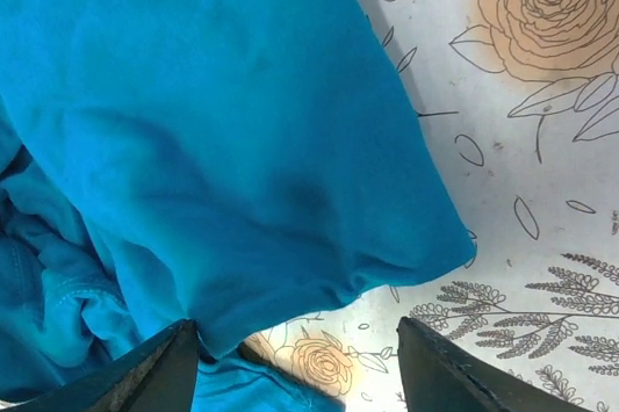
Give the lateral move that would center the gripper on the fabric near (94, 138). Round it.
Estimate: 6 cm left.
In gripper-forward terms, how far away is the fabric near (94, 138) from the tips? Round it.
Still 5 cm.
